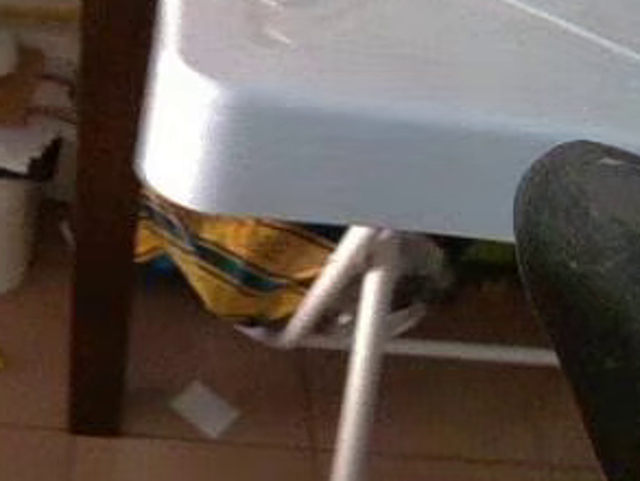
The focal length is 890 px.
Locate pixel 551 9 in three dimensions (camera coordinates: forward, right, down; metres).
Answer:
(0.328, 0.083, -0.083)

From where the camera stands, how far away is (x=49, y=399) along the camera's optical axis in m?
1.036

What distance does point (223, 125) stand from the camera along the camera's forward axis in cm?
24.1

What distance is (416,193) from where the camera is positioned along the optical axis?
10.16 inches

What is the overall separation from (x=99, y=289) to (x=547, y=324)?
80.4 cm

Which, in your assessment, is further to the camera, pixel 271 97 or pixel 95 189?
pixel 95 189

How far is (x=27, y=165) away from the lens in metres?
0.999

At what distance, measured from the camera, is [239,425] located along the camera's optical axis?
1.066m

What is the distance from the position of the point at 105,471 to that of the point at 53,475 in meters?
0.057

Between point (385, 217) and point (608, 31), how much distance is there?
0.120m

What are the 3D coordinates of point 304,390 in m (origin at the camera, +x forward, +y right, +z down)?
(1.128, -0.022, 0.182)

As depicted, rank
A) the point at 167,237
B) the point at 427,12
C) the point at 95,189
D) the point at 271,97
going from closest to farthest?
the point at 271,97, the point at 427,12, the point at 95,189, the point at 167,237

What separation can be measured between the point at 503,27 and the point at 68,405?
792 mm

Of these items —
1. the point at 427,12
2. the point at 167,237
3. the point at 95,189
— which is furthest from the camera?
the point at 167,237

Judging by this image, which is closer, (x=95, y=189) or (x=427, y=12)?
(x=427, y=12)

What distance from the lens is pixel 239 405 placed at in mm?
1089

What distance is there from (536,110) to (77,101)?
1.790 ft

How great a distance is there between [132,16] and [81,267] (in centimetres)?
27.9

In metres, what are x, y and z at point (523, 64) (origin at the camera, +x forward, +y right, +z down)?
(0.284, 0.062, -0.055)

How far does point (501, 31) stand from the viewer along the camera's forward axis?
0.992 feet

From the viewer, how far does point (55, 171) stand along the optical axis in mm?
1035

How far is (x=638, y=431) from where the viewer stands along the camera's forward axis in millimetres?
82
